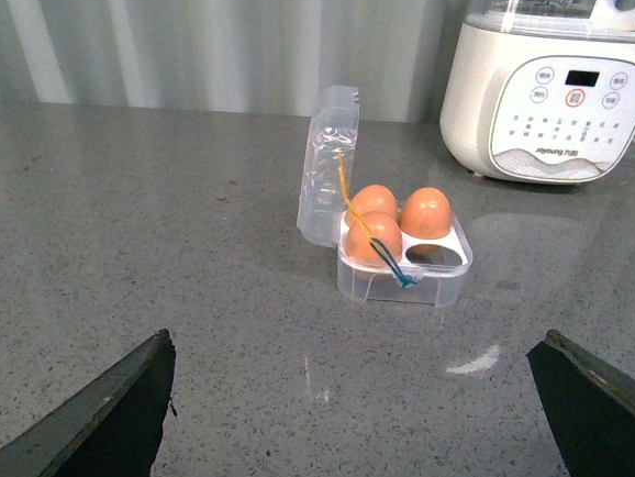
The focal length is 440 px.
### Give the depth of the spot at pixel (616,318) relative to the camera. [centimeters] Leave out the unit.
33.1

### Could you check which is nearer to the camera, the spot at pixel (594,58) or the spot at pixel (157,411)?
spot at pixel (157,411)

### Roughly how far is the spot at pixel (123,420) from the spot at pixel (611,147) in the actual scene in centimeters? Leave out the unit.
56.0

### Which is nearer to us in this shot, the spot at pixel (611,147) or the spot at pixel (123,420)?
spot at pixel (123,420)

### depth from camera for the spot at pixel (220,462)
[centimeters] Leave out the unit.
21.5

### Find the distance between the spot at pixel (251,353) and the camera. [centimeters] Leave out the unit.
27.9

